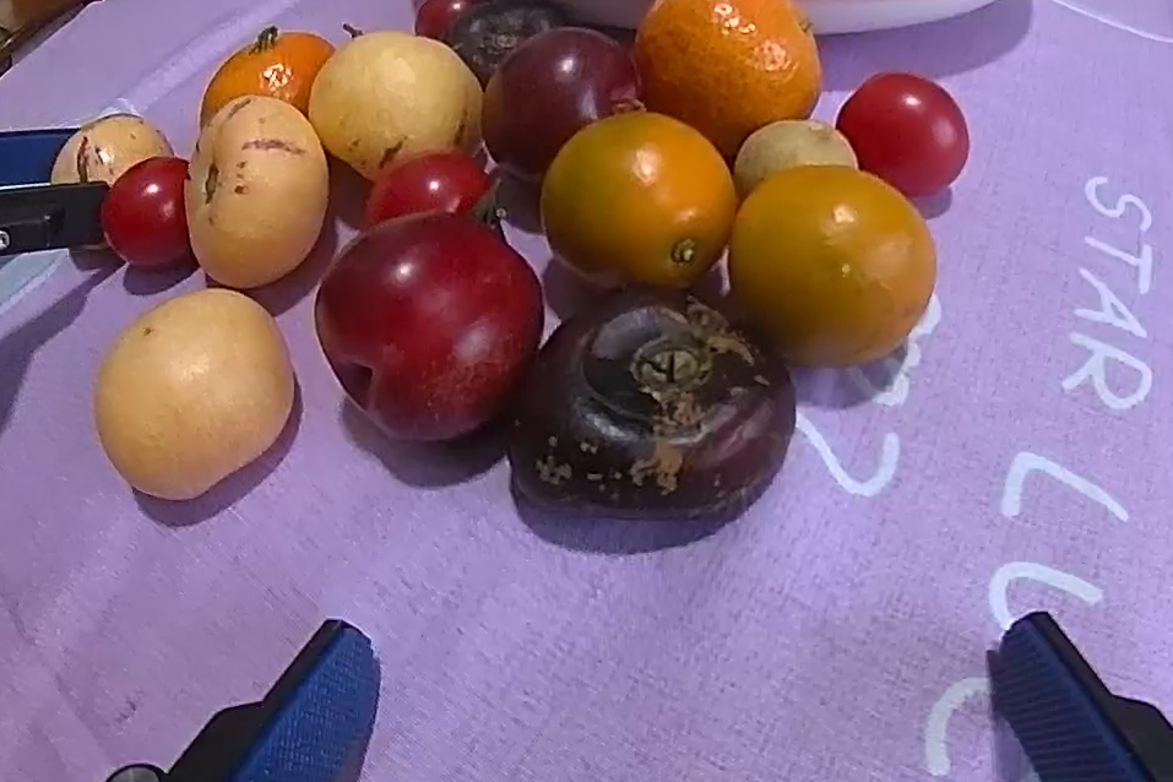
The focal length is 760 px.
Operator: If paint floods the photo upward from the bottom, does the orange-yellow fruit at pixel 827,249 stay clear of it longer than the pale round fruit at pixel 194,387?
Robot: yes
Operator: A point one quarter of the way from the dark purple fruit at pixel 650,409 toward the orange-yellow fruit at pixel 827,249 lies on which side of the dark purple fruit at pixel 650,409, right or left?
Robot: right
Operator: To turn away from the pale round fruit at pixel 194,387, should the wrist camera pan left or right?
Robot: right
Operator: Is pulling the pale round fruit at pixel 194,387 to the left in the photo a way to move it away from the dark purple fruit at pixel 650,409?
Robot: yes
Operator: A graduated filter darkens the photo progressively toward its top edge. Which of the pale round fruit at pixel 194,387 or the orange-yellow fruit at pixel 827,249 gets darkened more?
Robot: the orange-yellow fruit
